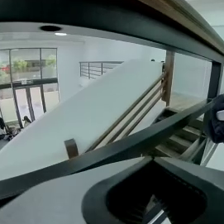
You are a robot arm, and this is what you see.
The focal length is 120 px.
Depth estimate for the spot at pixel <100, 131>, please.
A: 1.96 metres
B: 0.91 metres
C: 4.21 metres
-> A: 1.96 metres
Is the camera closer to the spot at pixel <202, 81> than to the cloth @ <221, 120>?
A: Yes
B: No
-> B: No
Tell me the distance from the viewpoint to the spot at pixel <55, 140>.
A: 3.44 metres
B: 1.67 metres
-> B: 1.67 metres
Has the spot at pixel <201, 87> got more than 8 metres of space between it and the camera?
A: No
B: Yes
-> A: No
